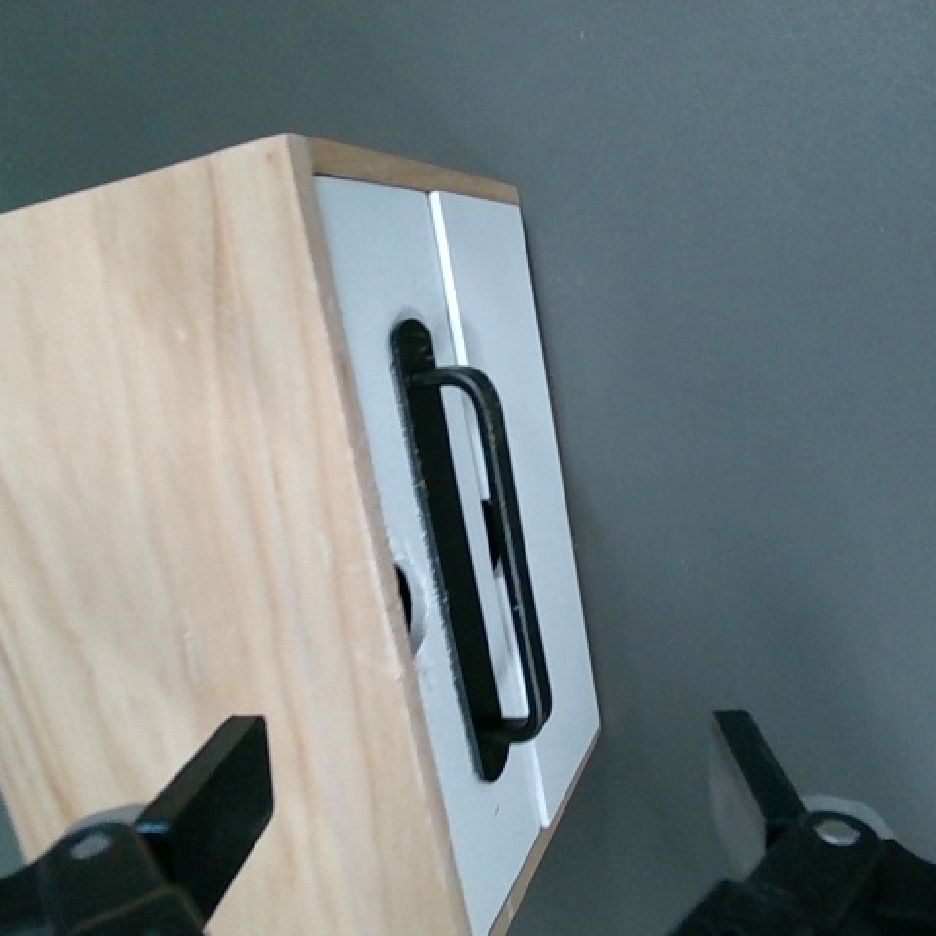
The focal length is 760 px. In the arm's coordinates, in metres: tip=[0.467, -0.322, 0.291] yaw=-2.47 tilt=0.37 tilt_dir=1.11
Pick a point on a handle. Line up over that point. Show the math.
Handle: at (420, 379)
Spot straight below the gripper: (694, 463)
Offset right in the picture ≈ -0.084 m
Offset up in the picture ≈ 0.066 m
Picture right, in the arm's axes = (cos(yaw), sin(yaw)) = (cos(-2.47), sin(-2.47)) = (-0.783, -0.622)
Picture up, in the arm's axes = (-sin(yaw), cos(yaw)) = (0.622, -0.783)
Move = offset right * picture right + offset up * picture up = -0.084 * (-0.783, -0.622) + 0.066 * (0.622, -0.783) = (0.107, 0.001) m
Goal = tip + move = (0.467, -0.322) + (0.107, 0.001) = (0.574, -0.321) m
Length of the move = sqrt(0.107^2 + 0.001^2) = 0.107 m
Already lined up (within 0.02 m)? 0.107 >= 0.02, so no
